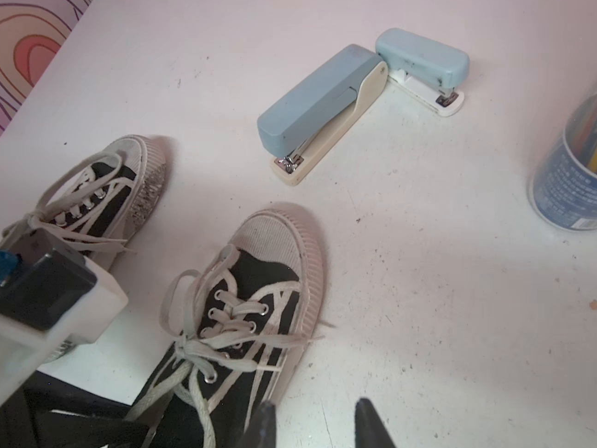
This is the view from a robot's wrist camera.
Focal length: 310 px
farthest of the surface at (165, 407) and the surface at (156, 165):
surface at (156, 165)
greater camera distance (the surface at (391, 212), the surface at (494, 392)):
surface at (391, 212)
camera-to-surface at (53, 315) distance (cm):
15.6
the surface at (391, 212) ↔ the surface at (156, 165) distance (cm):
27.1
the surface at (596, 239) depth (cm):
22.9
